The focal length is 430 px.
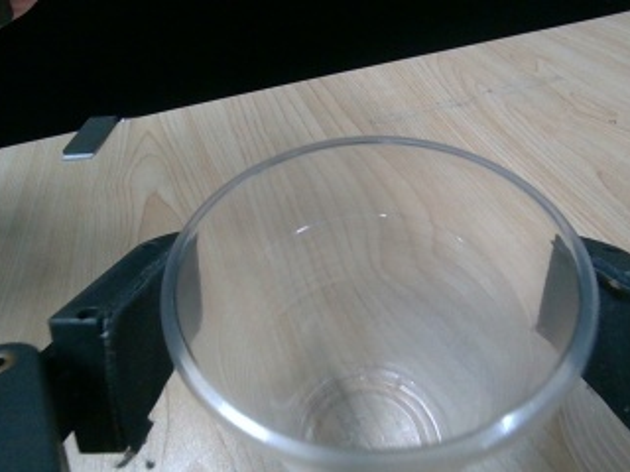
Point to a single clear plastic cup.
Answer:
[378,303]

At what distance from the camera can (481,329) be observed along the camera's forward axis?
4.94 inches

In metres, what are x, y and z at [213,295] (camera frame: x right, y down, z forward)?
(-0.023, 0.014, 0.097)

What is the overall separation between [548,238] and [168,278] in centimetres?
7.7

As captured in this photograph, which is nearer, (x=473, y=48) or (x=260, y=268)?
(x=260, y=268)

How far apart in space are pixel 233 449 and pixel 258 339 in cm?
3.8

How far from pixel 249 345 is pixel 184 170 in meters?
0.162

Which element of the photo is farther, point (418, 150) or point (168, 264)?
point (418, 150)

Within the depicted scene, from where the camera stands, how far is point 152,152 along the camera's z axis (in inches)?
10.86

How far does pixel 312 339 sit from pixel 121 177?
16.8cm

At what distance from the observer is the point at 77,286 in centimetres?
20.0

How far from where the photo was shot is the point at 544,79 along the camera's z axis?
30.3cm

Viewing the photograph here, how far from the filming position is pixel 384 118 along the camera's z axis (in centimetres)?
28.1

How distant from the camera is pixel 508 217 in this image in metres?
0.099

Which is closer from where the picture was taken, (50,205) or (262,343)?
(262,343)

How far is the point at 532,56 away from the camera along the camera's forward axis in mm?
332

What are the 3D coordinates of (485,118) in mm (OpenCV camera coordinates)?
(110, -76, 273)

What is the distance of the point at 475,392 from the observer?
127 mm
